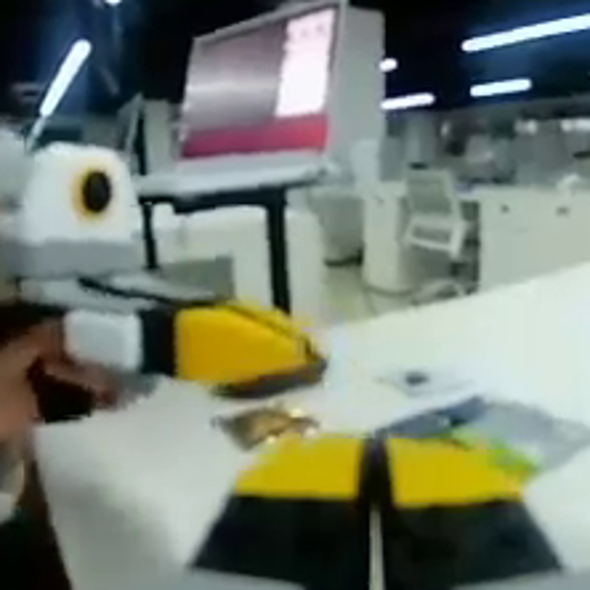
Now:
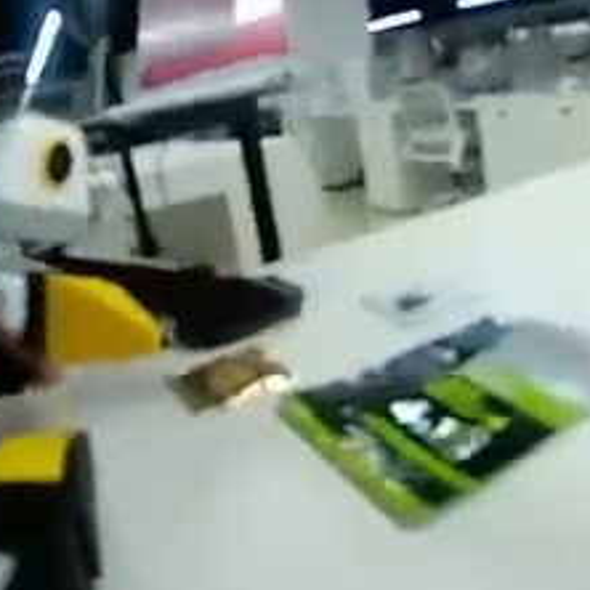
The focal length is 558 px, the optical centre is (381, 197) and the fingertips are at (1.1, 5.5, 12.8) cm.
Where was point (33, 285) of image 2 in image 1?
[147, 321]
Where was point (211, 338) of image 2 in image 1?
[253, 392]
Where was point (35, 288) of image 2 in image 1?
[152, 323]
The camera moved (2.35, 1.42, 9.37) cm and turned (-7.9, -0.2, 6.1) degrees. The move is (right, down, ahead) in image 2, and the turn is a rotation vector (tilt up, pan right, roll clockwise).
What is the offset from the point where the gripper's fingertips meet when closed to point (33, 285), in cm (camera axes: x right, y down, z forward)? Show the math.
Match in image 1: (147, 321)
Lens distortion: too large to triangulate
Depth by eye ≈ 21.1 cm
Right of the camera ≈ -15.5 cm
Down from the camera ≈ 3.9 cm
From the fingertips = (right, down, depth) − fingertips = (-15.5, 3.9, 21.1) − (1.1, 5.5, 12.8) = (-16.6, -1.6, 8.3) cm
Between the fingers? no
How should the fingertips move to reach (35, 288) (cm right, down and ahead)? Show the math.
Match in image 1: (152, 323)
Lens distortion: too large to triangulate
Depth by eye ≈ 21.1 cm
Right of the camera ≈ -15.3 cm
Down from the camera ≈ 4.0 cm
From the fingertips = (right, down, depth) − fingertips = (-15.3, 4.0, 21.1) − (1.1, 5.5, 12.8) = (-16.4, -1.5, 8.3) cm
Between the fingers? no
